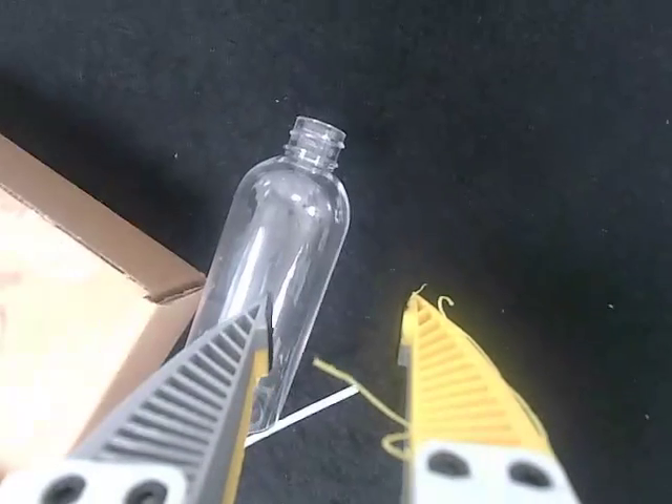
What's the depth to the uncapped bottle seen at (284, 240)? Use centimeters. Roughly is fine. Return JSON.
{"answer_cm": 17}
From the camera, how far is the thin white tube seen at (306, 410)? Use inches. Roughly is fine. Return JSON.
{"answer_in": 8}
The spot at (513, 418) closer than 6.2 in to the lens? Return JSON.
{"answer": true}
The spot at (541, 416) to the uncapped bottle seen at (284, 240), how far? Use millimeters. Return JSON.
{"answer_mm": 123}
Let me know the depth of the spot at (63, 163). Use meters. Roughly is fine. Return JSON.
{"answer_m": 0.22}
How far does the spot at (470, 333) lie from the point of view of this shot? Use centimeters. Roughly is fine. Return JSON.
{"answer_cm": 19}
